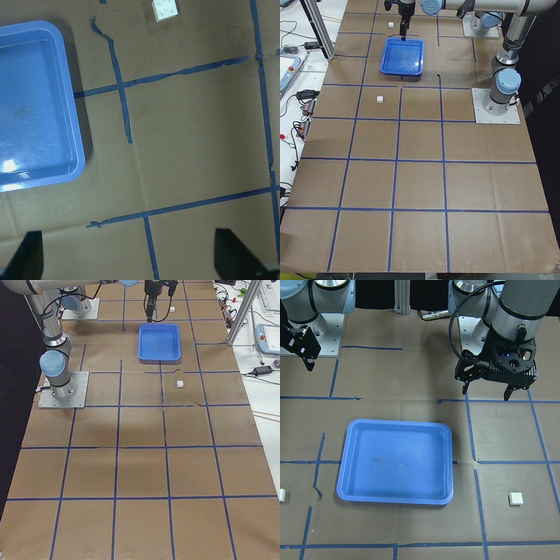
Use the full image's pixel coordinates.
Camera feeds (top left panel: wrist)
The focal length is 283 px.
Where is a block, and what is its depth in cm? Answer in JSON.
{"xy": [164, 7], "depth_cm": 43.9}
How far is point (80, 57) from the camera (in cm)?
47.4
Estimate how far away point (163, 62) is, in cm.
47.5
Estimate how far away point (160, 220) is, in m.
0.526
